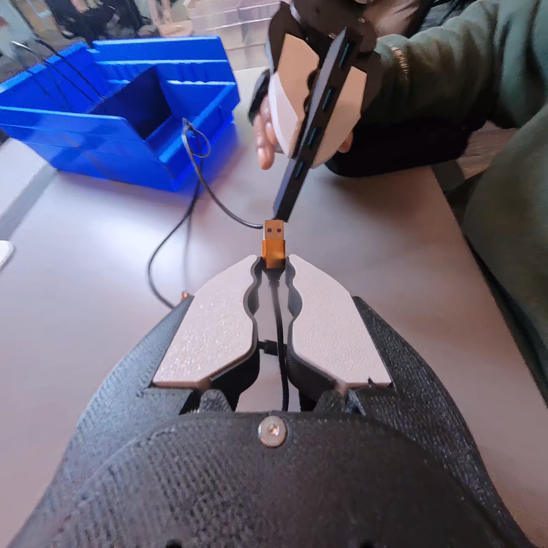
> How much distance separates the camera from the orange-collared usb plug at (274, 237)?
137 mm
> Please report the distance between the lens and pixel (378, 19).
720 mm
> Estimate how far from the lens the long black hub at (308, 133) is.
140 mm
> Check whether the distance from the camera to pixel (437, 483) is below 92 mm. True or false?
true
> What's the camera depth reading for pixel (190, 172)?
329 mm
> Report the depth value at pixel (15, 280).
278 mm
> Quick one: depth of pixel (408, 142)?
282 mm
